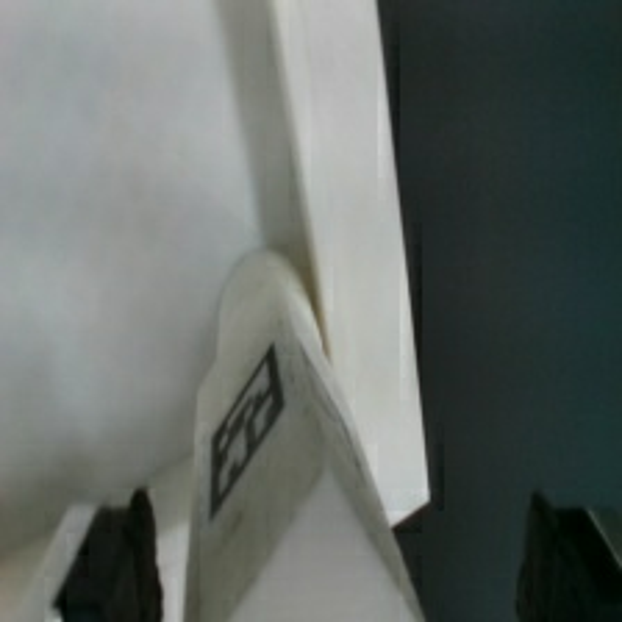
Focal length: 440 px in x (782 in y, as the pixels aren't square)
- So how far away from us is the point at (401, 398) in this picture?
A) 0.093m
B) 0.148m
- B
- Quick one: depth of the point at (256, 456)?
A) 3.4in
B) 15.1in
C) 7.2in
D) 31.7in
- A
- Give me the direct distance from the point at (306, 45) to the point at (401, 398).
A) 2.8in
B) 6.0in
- A
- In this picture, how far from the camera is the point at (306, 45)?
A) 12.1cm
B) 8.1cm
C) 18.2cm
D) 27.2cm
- A
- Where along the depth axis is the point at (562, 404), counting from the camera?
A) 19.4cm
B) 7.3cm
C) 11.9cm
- A
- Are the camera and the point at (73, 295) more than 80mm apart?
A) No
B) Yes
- B
